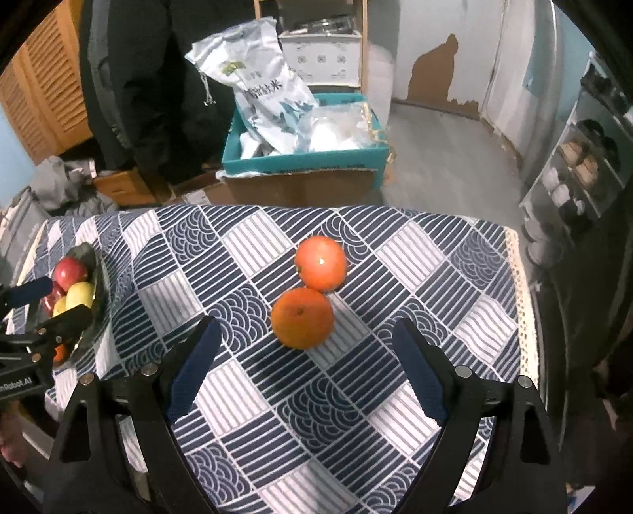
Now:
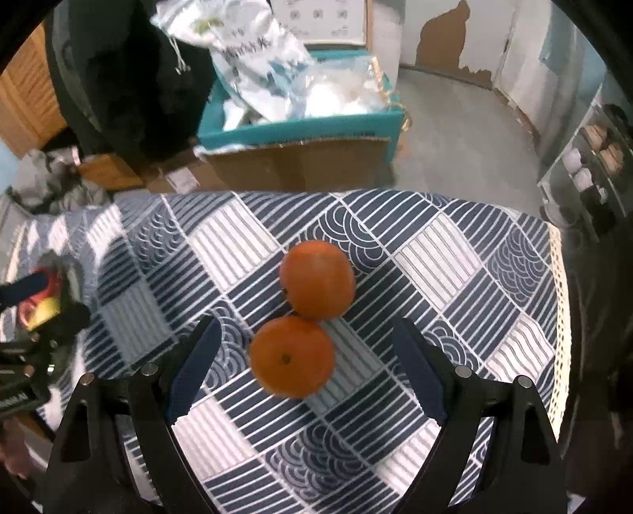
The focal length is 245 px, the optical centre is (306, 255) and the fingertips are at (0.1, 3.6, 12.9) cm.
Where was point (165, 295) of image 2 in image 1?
[199, 280]
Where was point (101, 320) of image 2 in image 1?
[138, 300]
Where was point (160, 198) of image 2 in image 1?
[196, 207]
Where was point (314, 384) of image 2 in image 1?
[318, 342]
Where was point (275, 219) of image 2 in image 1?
[289, 224]
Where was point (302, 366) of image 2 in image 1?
[309, 326]
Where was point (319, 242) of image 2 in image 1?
[323, 238]
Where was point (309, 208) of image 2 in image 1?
[314, 218]
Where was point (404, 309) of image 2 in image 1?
[384, 289]
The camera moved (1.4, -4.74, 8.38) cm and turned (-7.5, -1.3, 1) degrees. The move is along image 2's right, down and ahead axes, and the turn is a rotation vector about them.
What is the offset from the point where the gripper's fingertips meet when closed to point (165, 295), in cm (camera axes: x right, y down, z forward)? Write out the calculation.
Match in image 1: (199, 280)
Lens distortion: too large to triangulate
Depth ≈ 22.9 cm
Right of the camera ≈ -15.2 cm
Down from the camera ≈ 4.3 cm
Offset = (right, down, depth) - fingertips = (-15.2, 4.3, 22.9) - (0.1, 3.6, 12.9) = (-15.3, 0.7, 10.0) cm
Would the fingertips close on that exact spot? no
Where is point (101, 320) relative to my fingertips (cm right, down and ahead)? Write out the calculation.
Match in image 1: (138, 300)
Lens distortion: too large to triangulate
Depth ≈ 20.5 cm
Right of the camera ≈ -24.1 cm
Down from the camera ≈ 7.6 cm
Offset = (right, down, depth) - fingertips = (-24.1, 7.6, 20.5) - (0.1, 3.6, 12.9) = (-24.2, 4.0, 7.6) cm
Would the fingertips close on that exact spot? no
